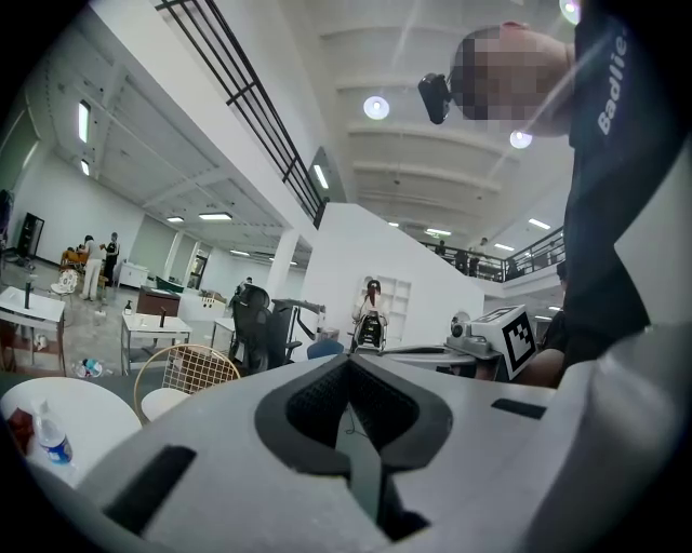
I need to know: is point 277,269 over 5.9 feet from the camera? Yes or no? Yes
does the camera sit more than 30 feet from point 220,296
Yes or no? No
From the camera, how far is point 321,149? The camera is 11.9 feet from point 321,149.
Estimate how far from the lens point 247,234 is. It's 14.9 feet away.
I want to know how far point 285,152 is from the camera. 7.6 feet from the camera.
